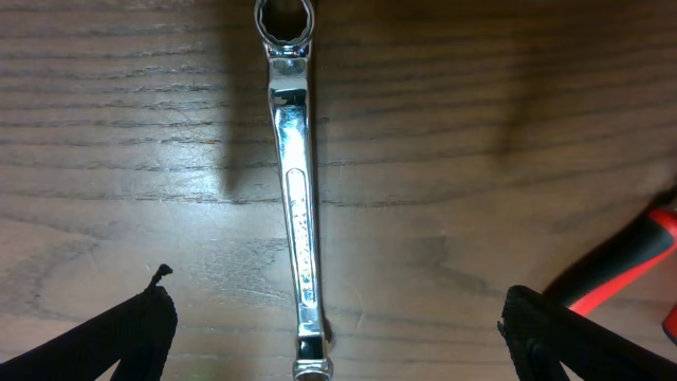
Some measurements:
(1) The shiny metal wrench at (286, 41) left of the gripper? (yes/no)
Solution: yes
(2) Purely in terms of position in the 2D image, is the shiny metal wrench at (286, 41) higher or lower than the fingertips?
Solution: higher
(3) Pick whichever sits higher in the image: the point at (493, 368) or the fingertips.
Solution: the fingertips
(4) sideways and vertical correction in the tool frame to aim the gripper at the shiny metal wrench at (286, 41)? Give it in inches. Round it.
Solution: left by 1, then up by 3
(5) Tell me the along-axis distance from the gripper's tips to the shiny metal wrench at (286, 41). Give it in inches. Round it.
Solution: 1
